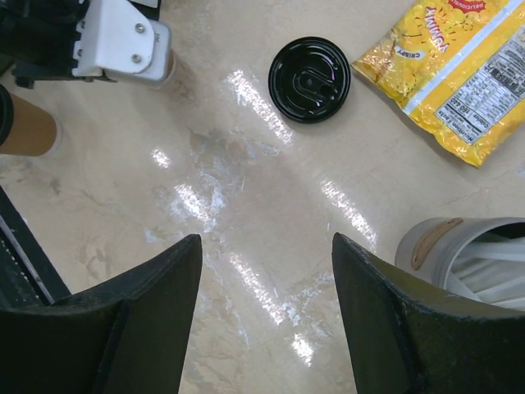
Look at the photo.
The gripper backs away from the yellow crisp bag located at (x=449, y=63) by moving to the left.
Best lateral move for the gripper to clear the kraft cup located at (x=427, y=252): left.
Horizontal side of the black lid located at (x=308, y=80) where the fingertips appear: left
